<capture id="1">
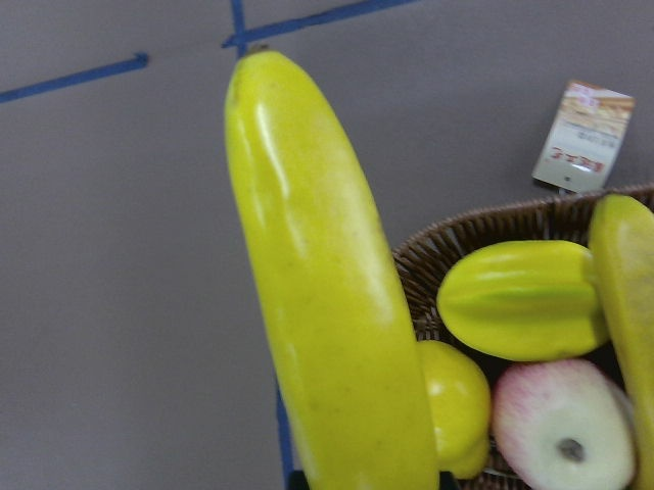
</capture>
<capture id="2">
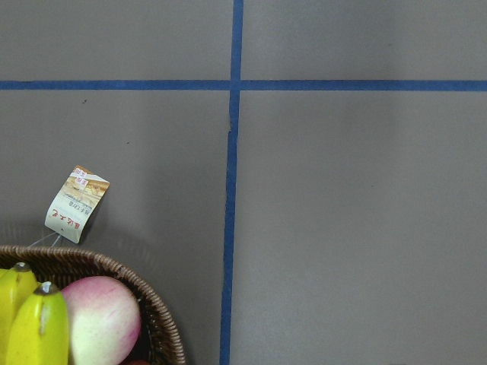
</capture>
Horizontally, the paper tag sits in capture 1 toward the right.
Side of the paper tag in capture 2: left.
